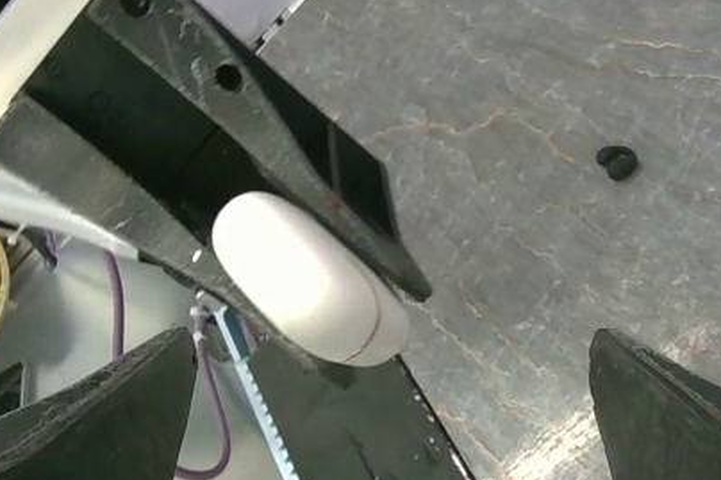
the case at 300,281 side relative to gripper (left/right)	Left
